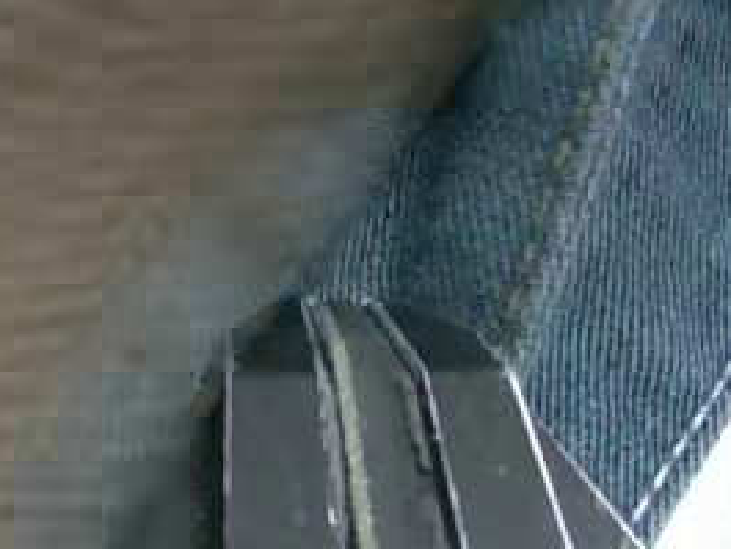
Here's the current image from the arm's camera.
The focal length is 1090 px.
The point at (x=12, y=108) closer than the point at (x=616, y=299)?
A) Yes
B) No
A) Yes

Any idea how far the point at (x=97, y=362) is from the point at (x=635, y=393)?
2 in

Work out which of the point at (x=635, y=393) and the point at (x=97, y=362) is closer to the camera.
A) the point at (x=635, y=393)
B) the point at (x=97, y=362)
B) the point at (x=97, y=362)

does the point at (x=426, y=108) exceed 2.4 in in distance from the camera
A) Yes
B) No
A) Yes

What's the depth to the point at (x=417, y=106)?
A) 1 in
B) 4 in
C) 2 in
B) 4 in

